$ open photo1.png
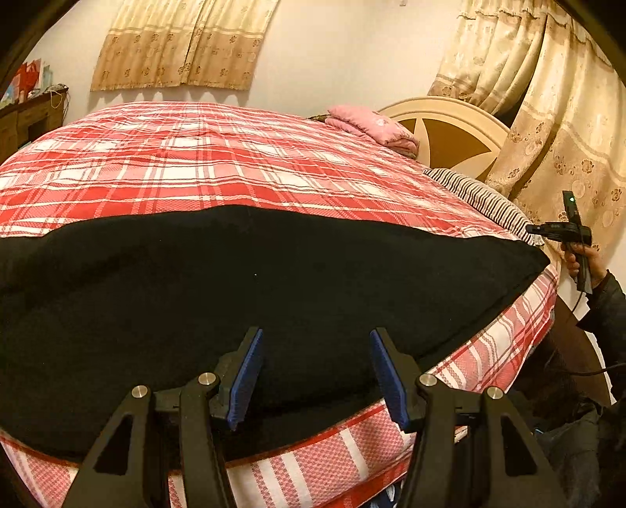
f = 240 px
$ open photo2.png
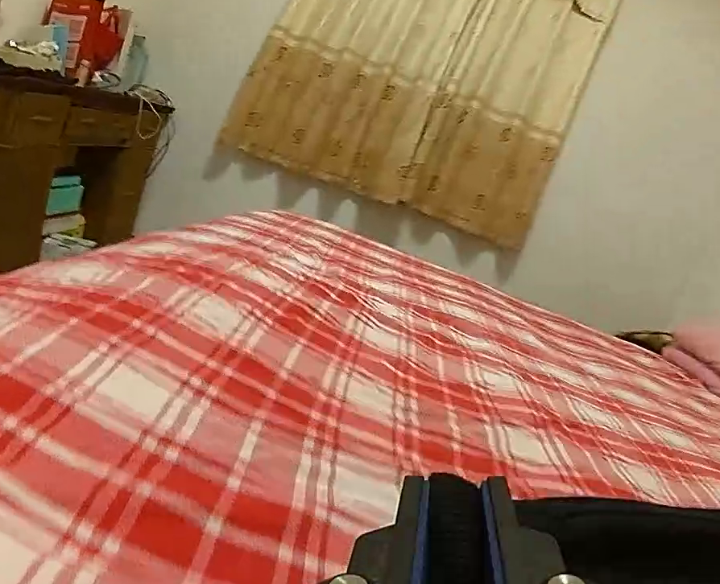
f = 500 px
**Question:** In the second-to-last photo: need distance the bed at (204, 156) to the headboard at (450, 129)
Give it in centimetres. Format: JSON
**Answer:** {"estimate_cm": 148.0}

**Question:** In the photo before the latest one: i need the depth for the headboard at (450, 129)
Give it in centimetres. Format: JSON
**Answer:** {"estimate_cm": 113.4}

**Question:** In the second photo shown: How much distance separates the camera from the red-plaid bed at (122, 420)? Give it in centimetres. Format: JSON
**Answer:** {"estimate_cm": 24.9}

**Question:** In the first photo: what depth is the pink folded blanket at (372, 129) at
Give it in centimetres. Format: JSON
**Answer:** {"estimate_cm": 117.4}

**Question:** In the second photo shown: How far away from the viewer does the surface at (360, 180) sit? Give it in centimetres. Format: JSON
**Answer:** {"estimate_cm": 219.0}

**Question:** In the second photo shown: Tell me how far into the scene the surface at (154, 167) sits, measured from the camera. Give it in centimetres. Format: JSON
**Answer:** {"estimate_cm": 228.9}

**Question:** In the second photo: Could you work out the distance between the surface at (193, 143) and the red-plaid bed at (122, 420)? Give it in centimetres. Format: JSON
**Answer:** {"estimate_cm": 227.3}

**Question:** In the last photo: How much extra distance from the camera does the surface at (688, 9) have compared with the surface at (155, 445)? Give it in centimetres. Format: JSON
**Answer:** {"estimate_cm": 165.7}

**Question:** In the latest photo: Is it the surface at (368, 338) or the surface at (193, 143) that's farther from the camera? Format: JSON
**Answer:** {"estimate": "surface at (193, 143)"}

